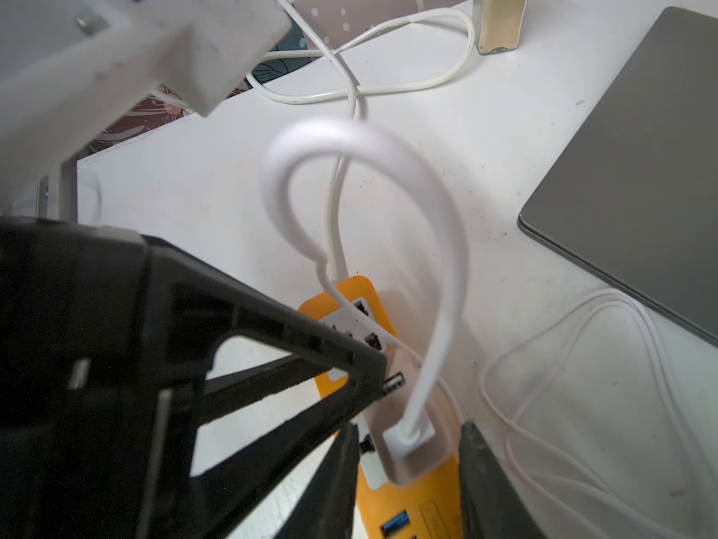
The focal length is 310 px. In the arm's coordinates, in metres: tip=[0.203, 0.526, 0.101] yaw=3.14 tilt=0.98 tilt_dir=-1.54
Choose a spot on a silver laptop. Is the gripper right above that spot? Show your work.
Silver laptop: at (688, 197)
Going straight down, the gripper lands at: (412, 442)
Error right in the picture: about 0.194 m
Error up in the picture: about 0.140 m
Picture right, in the arm's axes = (cos(yaw), sin(yaw)) = (cos(3.14), sin(3.14)) = (-1.000, 0.002)
Picture up, in the arm's axes = (-sin(yaw), cos(yaw)) = (-0.002, -1.000)
Move = error right * picture right + error up * picture up = 0.194 * (-1.000, 0.002) + 0.140 * (-0.002, -1.000) = (-0.194, -0.140) m
Goal = tip + move = (0.203, 0.526) + (-0.194, -0.140) = (0.009, 0.386) m
Length of the move = sqrt((-0.194)^2 + (-0.140)^2) = 0.239 m
Lined up (within 0.02 m)? 0.239 >= 0.02, so no
